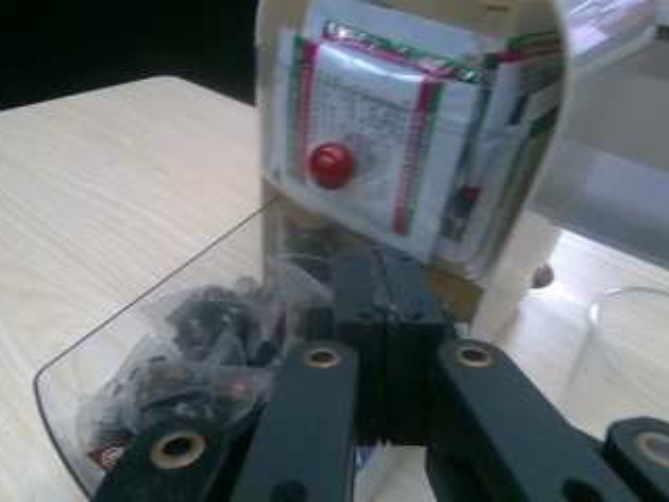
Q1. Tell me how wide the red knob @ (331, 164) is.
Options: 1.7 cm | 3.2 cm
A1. 1.7 cm

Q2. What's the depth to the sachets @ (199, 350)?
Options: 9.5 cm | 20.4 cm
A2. 20.4 cm

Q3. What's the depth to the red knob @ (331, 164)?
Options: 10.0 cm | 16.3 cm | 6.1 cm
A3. 16.3 cm

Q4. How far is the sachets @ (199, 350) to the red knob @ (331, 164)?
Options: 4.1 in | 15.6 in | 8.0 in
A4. 4.1 in

